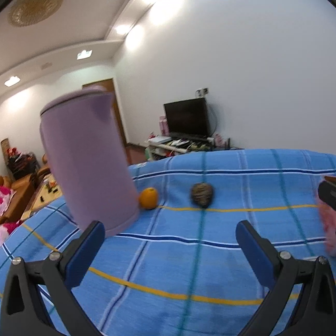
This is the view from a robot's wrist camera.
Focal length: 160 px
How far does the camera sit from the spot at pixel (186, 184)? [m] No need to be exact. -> 0.30 metres
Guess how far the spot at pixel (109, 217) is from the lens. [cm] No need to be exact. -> 23 centimetres
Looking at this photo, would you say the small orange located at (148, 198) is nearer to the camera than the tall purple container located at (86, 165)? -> no
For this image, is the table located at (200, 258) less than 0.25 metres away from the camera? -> yes
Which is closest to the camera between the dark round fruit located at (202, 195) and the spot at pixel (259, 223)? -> the spot at pixel (259, 223)
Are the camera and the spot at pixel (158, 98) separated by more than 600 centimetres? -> no
